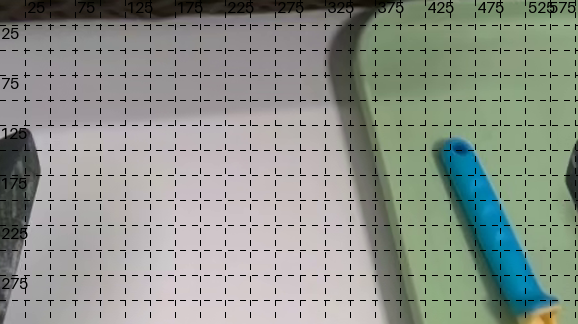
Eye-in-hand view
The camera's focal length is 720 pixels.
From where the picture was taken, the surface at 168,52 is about 12 inches away.
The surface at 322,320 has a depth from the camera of 11 inches.
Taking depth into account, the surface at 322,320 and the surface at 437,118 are 4 inches apart.
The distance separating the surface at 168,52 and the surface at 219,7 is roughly 1 inch.
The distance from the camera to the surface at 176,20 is 12 inches.
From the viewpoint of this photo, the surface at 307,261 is 11 inches away.
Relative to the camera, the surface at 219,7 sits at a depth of 12 inches.
